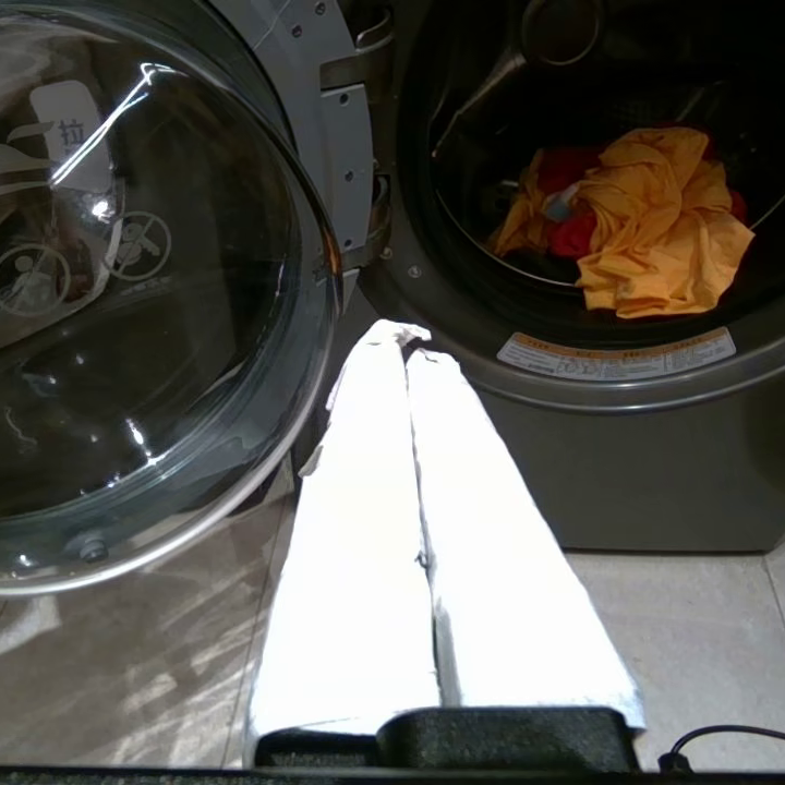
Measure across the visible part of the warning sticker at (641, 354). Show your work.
Actual size ~ 24.3 cm
Edges: (499, 359), (735, 352)
Apparent size = sqrt((735 - 499)**2 + (359 - 352)**2) = 236 px
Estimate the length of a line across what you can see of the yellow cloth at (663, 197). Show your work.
Actual size ~ 20.4 cm
Edges: (660, 129), (669, 314)
Apparent size = sqrt((669 - 660)**2 + (314 - 129)**2) = 185 px
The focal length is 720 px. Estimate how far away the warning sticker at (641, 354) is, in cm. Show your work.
Depth = focal length * actual size / apparent size = 720 * 24.3 / 236 = 74.1 cm
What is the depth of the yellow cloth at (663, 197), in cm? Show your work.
Depth = focal length * actual size / apparent size = 720 * 20.4 / 185 = 79.4 cm
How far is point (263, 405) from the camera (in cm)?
50.4
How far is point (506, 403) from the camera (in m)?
0.785
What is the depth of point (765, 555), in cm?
96.5
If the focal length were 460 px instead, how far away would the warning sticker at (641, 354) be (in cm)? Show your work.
Depth = focal length * actual size / apparent size = 460 * 24.3 / 236 = 47.4 cm
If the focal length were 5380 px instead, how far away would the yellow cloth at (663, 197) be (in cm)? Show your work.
Depth = focal length * actual size / apparent size = 5380 * 20.4 / 185 = 593.3 cm
